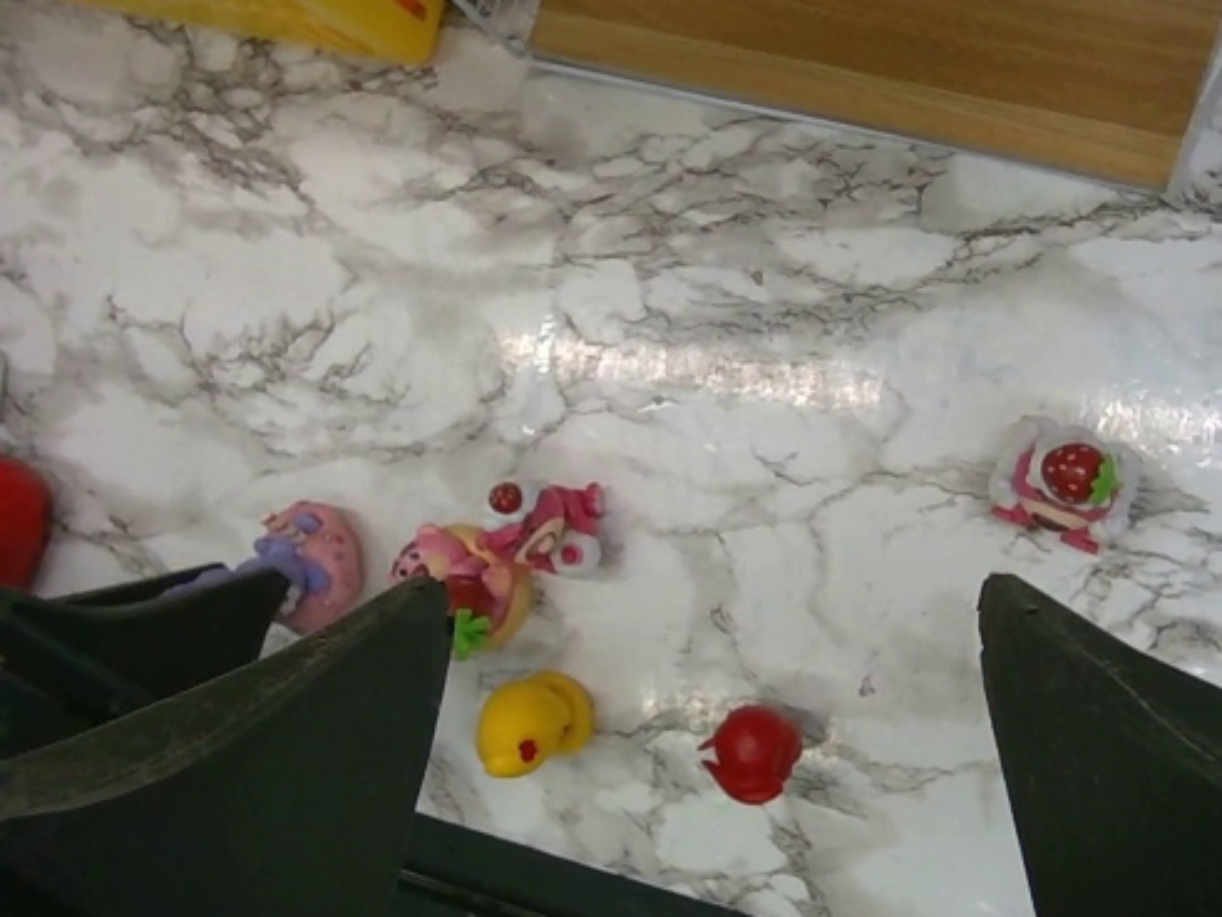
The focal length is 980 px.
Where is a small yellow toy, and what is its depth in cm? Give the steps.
Location: (535, 721)
Endpoints: (477, 743), (589, 702)
Apparent size = sqrt((589 - 477)^2 + (743 - 702)^2) = 119 px
Actual size ≈ 5.3 cm
Distance from the camera = focal length * actual size / apparent size = 980 * 5.3 / 119 = 43.6 cm
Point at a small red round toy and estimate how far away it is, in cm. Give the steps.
Location: (756, 741)
Endpoints: (723, 790), (785, 716)
Apparent size = sqrt((785 - 723)^2 + (790 - 716)^2) = 97 px
Actual size ≈ 3.7 cm
Distance from the camera = focal length * actual size / apparent size = 980 * 3.7 / 97 = 37.4 cm
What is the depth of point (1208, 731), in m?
0.085
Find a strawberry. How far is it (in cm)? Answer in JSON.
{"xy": [1, 505], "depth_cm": 49.9}
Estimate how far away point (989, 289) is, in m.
0.405
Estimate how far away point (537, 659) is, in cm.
45.3
